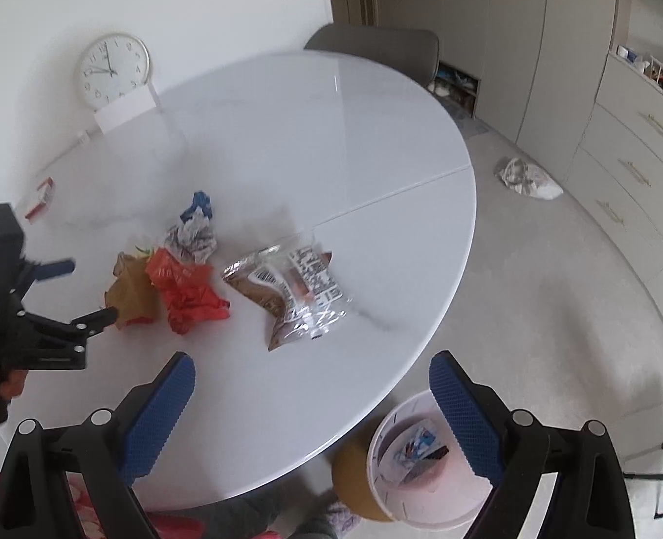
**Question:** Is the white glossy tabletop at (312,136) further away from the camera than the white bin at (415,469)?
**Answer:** No

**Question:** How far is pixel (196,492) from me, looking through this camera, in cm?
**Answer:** 20.1cm

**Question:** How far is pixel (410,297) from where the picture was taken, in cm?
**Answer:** 29.9cm

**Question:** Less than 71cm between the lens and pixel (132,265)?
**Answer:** Yes

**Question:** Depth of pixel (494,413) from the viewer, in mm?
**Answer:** 70mm

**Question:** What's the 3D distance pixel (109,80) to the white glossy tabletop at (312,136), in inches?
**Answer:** 27.3in

